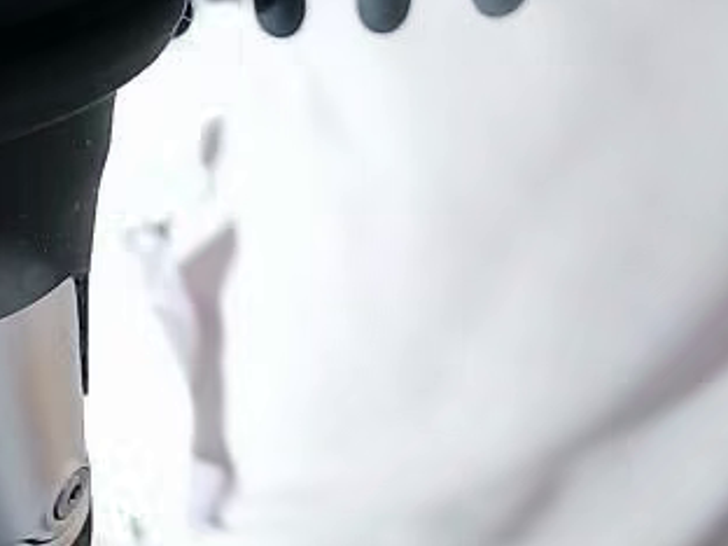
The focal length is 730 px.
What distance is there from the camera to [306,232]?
0.356m

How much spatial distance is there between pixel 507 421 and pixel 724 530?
13.5 centimetres

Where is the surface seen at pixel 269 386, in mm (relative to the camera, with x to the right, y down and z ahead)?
(-48, 57, 378)

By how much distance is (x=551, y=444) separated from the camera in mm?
329

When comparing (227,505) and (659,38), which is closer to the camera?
(659,38)

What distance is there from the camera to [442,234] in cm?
31.5

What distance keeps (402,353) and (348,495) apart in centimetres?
8.0

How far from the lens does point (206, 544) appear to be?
0.412m

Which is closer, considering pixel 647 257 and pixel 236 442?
pixel 647 257

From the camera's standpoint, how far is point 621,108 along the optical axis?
0.275 metres

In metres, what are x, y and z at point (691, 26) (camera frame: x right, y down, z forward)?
(0.111, -0.084, 0.260)

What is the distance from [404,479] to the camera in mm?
350

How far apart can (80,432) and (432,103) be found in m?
0.255

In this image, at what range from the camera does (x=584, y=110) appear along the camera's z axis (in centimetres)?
28.0

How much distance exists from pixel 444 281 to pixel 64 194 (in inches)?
10.47

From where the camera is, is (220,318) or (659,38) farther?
(220,318)

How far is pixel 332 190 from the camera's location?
0.345m

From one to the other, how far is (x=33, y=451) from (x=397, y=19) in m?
0.120

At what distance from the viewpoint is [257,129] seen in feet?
1.240

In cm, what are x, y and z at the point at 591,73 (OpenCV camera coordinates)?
(8.2, -7.4, 27.6)

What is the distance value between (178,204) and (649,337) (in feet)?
0.838
